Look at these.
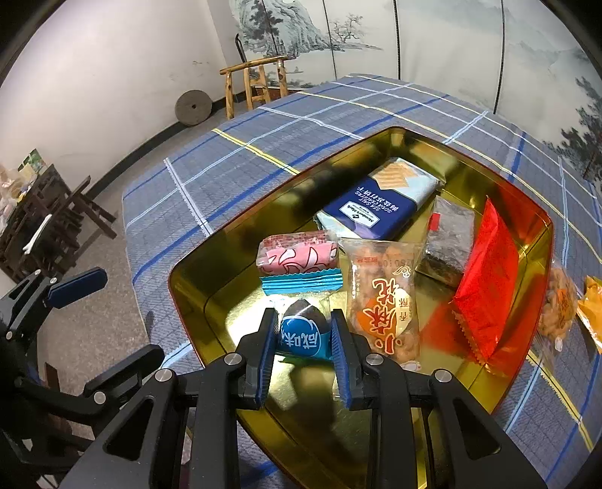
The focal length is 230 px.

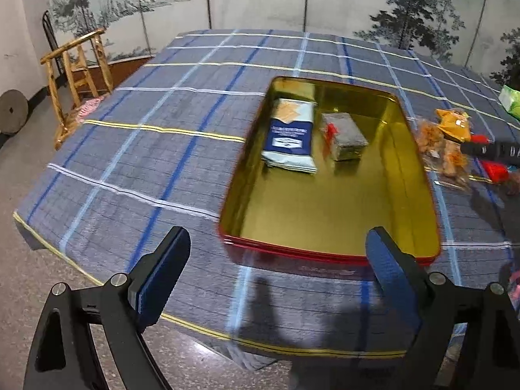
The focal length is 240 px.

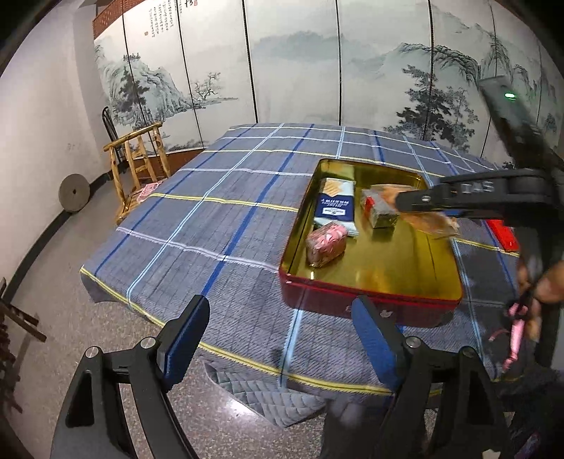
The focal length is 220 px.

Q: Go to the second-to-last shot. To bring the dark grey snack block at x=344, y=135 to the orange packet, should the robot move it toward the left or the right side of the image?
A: Right
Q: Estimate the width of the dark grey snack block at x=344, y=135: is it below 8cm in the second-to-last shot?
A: Yes
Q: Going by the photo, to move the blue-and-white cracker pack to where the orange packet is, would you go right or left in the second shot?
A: Right
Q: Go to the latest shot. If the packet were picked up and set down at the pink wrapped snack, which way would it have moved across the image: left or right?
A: Left
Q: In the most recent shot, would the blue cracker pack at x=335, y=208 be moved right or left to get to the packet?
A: Right
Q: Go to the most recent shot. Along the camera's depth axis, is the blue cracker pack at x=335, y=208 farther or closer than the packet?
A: Farther
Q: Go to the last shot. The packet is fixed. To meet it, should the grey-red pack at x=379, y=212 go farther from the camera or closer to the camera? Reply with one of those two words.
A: Closer
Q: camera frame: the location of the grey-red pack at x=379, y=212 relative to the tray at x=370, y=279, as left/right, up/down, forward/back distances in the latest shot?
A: 2.9cm to the right, 7.9cm up, 3.8cm forward
